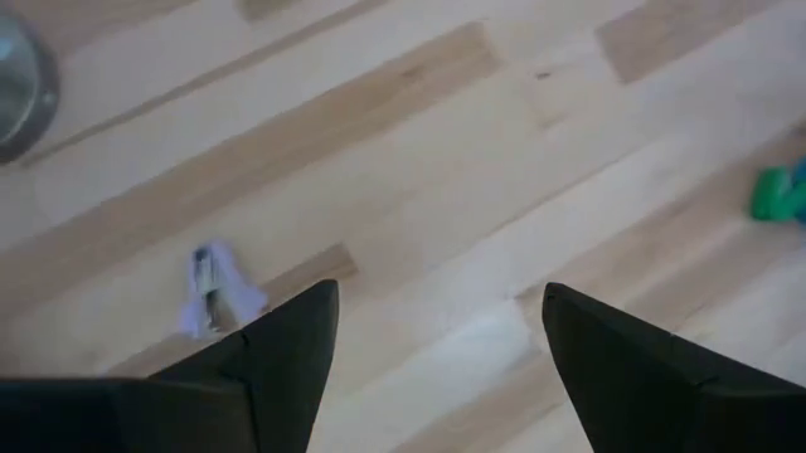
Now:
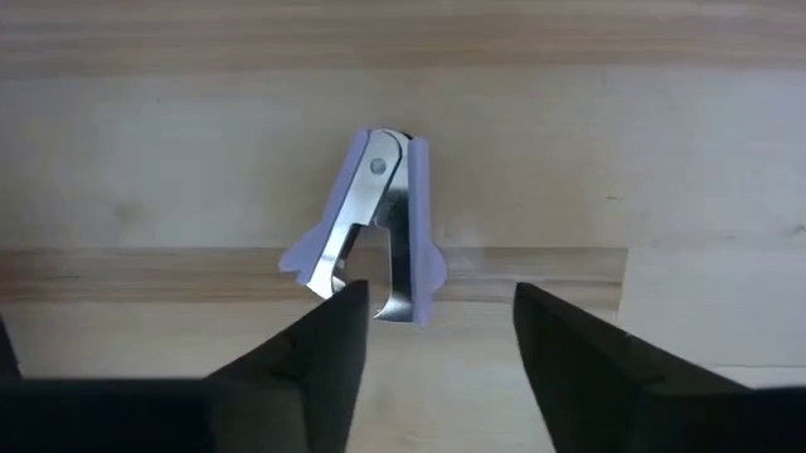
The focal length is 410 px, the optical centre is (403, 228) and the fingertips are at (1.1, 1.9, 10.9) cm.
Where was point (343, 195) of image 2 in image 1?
[193, 284]
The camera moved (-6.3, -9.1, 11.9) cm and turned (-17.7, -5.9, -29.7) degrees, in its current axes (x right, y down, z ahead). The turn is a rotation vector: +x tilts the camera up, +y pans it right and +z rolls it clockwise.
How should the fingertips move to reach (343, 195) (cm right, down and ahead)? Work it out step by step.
In image 1: (193, 284)
Lens distortion: small
Without the rotation = (193, 284) rotated by (17.7, 5.9, 29.7) degrees = (267, 61)
Disparity in y = 61 - 195 = -134 px
Pixels from centre = 61 - 228 = -167 px
Depth = (focal length * move down - pixels from centre * move ahead) / disparity = (410 * (-9.1) - (-167) * 11.9) / (-134) = (-3731 - (-1987.3)) / (-134) = -1743.7 / (-134) = 13.0 cm
Right of the camera = (x - centre x) * depth / focal length = (343 - 403) * 13.0 / 410 = -1.9 cm
Down from the camera = (y - centre y) * depth / focal length = (195 - 228) * 13.0 / 410 = -1.0 cm
From the fingertips = (right, down, depth) - fingertips = (-1.9, -1.0, 13.0) - (1.1, 1.9, 10.9) = (-3.0, -2.9, 2.1) cm
Between the fingers? no
